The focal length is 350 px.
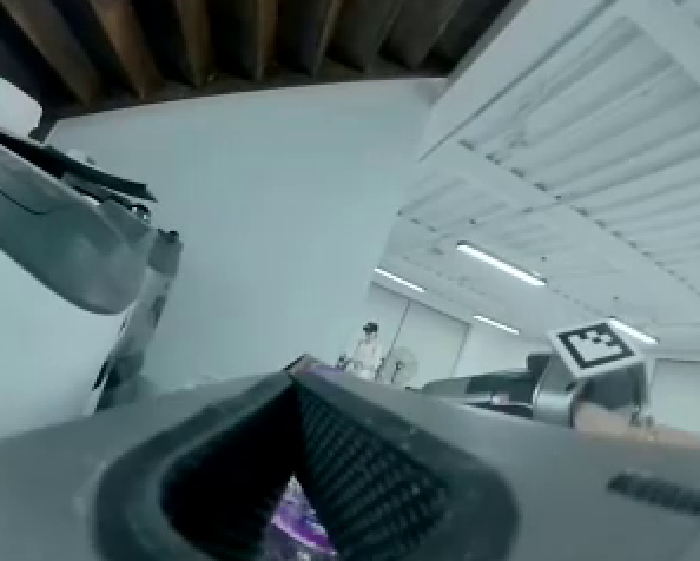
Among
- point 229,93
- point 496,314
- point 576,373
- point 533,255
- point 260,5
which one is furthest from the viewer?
point 496,314

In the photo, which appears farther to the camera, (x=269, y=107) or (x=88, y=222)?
(x=269, y=107)

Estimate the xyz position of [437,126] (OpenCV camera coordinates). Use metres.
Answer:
(0.568, -0.936, 2.070)

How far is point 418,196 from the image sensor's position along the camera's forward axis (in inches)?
142.78

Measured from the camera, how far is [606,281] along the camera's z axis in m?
3.816

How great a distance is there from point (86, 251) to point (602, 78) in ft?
7.281

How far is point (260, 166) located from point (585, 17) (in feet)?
4.921

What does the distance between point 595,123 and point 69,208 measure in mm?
2477

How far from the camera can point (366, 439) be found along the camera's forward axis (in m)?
0.086

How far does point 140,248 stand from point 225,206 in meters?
1.077

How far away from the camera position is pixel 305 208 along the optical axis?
1.594m

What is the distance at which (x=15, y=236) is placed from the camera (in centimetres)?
25.1

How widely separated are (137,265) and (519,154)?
2.622 meters

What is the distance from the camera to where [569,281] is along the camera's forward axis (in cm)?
424.7

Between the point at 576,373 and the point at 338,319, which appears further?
the point at 338,319

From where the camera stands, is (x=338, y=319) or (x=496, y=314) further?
(x=496, y=314)

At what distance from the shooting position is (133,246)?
0.434 m

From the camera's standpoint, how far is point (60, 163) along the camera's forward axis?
376 mm

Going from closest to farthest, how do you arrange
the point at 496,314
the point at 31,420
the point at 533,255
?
the point at 31,420 → the point at 533,255 → the point at 496,314

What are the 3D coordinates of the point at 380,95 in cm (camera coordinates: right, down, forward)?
(18.4, -94.9, 169.0)

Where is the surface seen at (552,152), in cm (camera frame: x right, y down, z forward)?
(142.3, -81.7, 223.1)

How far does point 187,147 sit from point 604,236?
3.459 metres

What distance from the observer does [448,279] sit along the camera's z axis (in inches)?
200.57
